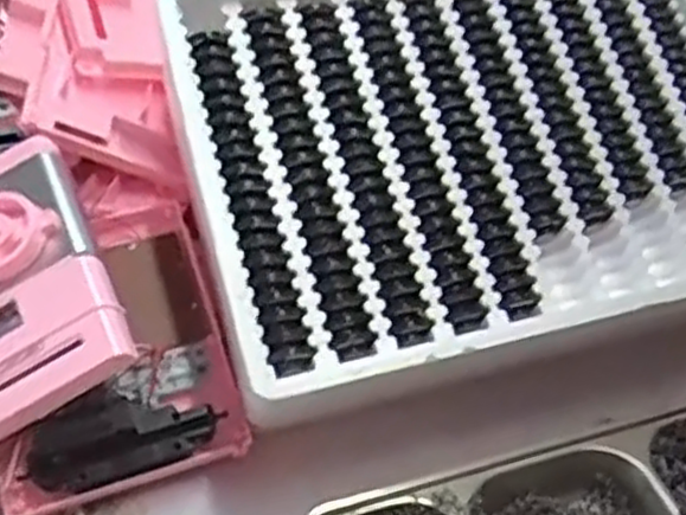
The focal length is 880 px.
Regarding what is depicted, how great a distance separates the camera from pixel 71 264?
1.623 feet

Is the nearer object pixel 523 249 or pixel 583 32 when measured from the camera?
pixel 523 249

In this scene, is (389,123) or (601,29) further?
(601,29)

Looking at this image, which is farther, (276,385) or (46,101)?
(46,101)

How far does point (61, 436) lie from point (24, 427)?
0.02 meters

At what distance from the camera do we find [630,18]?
22.76 inches

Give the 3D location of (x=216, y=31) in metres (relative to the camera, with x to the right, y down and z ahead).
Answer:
(-0.072, -0.131, 0.521)

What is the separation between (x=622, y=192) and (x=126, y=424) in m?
0.32

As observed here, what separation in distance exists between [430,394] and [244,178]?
0.19m

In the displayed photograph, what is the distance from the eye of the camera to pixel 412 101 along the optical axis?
52.7 centimetres

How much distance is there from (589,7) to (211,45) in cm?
24.8

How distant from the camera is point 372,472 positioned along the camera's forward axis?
522mm

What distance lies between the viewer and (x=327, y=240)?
48.7 centimetres

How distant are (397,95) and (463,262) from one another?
0.364 feet

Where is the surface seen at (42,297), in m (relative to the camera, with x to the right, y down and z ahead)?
(-0.159, 0.022, 0.490)

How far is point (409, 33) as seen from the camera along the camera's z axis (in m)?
0.54

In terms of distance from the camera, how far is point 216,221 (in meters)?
0.47

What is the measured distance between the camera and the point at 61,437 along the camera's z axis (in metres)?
0.48

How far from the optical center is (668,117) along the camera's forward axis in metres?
0.55

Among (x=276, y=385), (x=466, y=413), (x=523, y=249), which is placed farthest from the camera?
(x=466, y=413)

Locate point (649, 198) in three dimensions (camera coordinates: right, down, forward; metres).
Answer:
(0.190, -0.037, 0.530)

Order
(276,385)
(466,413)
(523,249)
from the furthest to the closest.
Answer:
(466,413), (523,249), (276,385)

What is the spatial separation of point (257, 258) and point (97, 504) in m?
0.17
